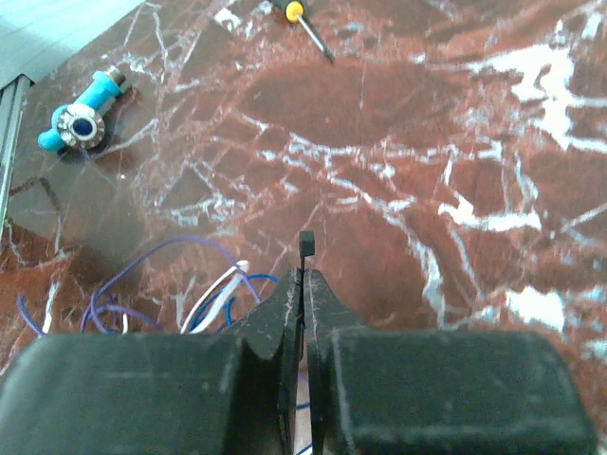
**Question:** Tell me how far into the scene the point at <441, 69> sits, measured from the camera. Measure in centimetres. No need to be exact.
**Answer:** 22 cm

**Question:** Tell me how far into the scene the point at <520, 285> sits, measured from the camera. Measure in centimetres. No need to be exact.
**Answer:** 15 cm

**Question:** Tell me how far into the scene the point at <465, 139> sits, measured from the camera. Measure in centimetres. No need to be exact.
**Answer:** 19 cm

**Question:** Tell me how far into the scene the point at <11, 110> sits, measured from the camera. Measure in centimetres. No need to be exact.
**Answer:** 51 cm

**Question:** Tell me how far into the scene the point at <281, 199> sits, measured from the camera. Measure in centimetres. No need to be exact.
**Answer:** 22 cm

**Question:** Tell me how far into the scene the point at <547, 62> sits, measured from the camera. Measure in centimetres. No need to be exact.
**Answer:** 19 cm

